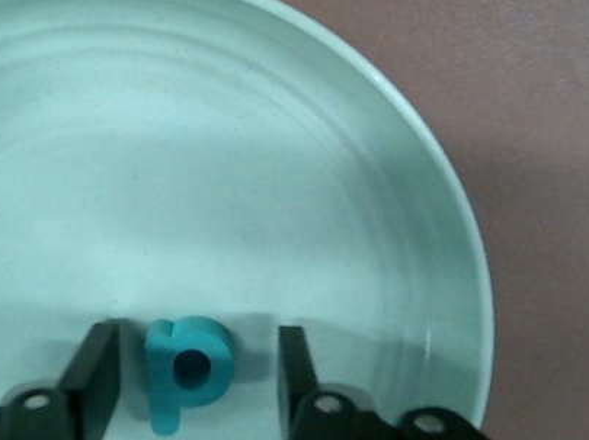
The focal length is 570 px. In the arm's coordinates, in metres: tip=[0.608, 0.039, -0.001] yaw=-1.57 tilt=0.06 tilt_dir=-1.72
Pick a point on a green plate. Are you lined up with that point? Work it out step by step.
Green plate: at (32, 150)
Where the gripper would land: (200, 357)
Error right in the picture ~ -0.043 m
Error up in the picture ~ 0.063 m
Picture right, in the arm's axes = (cos(yaw), sin(yaw)) = (cos(-1.57), sin(-1.57)) = (0.001, -1.000)
Picture up, in the arm's axes = (-sin(yaw), cos(yaw)) = (1.000, 0.001)
Move = error right * picture right + error up * picture up = -0.043 * (0.001, -1.000) + 0.063 * (1.000, 0.001) = (0.063, 0.043) m
Goal = tip + move = (0.608, 0.039) + (0.063, 0.043) = (0.671, 0.082) m
Distance to move = sqrt(0.063**2 + 0.043**2) = 0.076 m
Lined up (within 0.02 m)? 0.076 >= 0.02, so no
